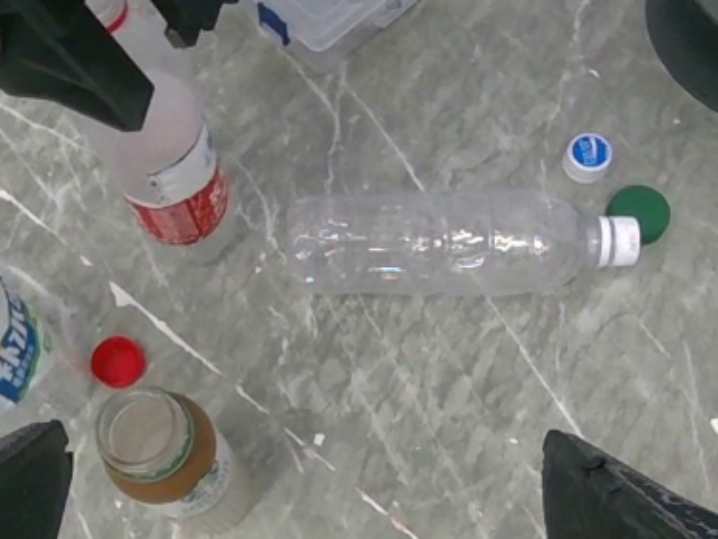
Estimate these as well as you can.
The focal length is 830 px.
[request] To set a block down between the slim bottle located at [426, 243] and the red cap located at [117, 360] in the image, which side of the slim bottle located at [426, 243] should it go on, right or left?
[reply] left
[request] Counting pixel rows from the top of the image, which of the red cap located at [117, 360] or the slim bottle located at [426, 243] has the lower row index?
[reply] the slim bottle
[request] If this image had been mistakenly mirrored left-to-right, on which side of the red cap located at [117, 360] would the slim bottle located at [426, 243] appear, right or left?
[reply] left
